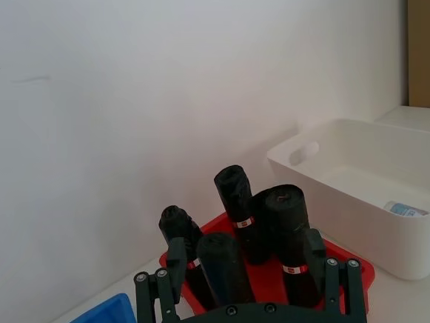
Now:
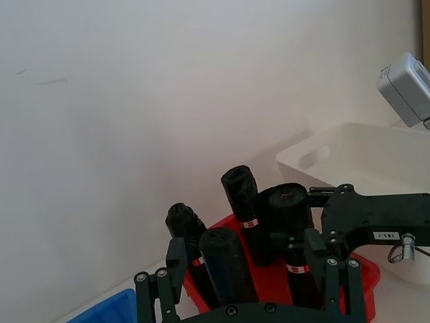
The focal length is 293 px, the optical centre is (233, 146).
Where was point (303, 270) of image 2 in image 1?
[298, 271]
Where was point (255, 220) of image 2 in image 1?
[249, 220]
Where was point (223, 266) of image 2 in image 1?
[222, 271]
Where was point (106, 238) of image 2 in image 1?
[95, 241]
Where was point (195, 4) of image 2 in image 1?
out of view
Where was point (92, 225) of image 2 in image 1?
[81, 228]
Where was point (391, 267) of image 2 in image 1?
[381, 263]
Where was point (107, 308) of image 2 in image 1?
[100, 314]
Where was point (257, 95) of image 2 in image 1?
[248, 92]
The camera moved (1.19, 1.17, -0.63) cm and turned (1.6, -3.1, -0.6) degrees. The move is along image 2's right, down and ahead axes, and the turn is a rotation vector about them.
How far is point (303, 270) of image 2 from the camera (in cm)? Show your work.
Same point in image 1: (298, 271)
Lens distortion: small
With the camera's turn undone = (298, 271) rotated by (-1.6, 3.1, 0.6) degrees = (314, 283)
Shift in y = 283 - 270 = 13 px
Pixels from centre = 283 - 146 = 137 px
Depth = (focal length * move down - pixels from centre * move ahead) / shift = (293 * 1.17 - 137 * (-0.63)) / 13 = (342.81 - (-86.31)) / 13 = 429.12 / 13 = 33.0 cm
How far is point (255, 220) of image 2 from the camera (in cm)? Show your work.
Same point in image 1: (249, 220)
Lens distortion: small
With the camera's turn undone = (249, 220) rotated by (-1.6, 3.1, 0.6) degrees = (264, 229)
Shift in x = 264 - 255 = 9 px, too small to triangulate
Estimated depth ~ 41.6 cm
